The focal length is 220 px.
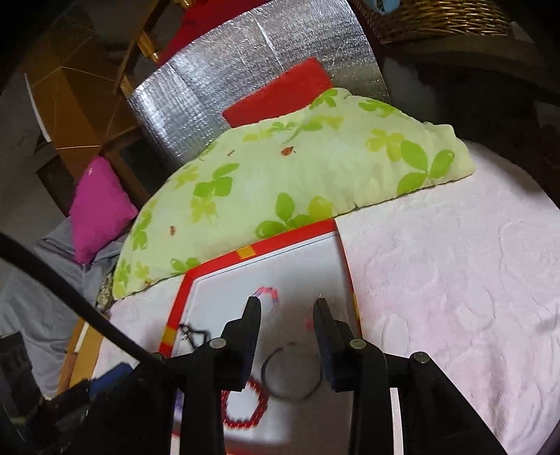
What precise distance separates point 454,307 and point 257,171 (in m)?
0.316

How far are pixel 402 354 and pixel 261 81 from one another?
87.5 cm

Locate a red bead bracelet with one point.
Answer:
(245, 406)

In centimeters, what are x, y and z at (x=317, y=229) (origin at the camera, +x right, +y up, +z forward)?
(4.5, 2.3, 28.4)

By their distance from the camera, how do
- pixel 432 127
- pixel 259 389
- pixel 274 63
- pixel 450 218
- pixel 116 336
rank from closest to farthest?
pixel 116 336, pixel 259 389, pixel 450 218, pixel 432 127, pixel 274 63

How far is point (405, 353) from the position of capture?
0.503ft

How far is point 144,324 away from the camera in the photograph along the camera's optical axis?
0.357 metres

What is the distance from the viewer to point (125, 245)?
512 mm

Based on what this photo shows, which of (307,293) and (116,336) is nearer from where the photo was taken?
(116,336)

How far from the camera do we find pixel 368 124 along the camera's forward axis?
11.46 inches

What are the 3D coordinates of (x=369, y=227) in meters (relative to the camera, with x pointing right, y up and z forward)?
(0.117, 0.026, 0.275)

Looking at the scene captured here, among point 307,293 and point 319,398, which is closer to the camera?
point 319,398

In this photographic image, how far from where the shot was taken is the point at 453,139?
220 millimetres

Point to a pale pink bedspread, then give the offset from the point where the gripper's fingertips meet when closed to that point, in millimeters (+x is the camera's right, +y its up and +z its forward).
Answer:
(455,280), offset (179, 1, 41)

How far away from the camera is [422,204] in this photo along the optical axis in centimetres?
25.7

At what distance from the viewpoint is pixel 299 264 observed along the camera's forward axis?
0.910 ft

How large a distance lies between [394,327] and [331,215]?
183 millimetres

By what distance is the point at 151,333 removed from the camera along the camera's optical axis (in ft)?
1.078

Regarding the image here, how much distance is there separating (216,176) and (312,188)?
0.189 meters
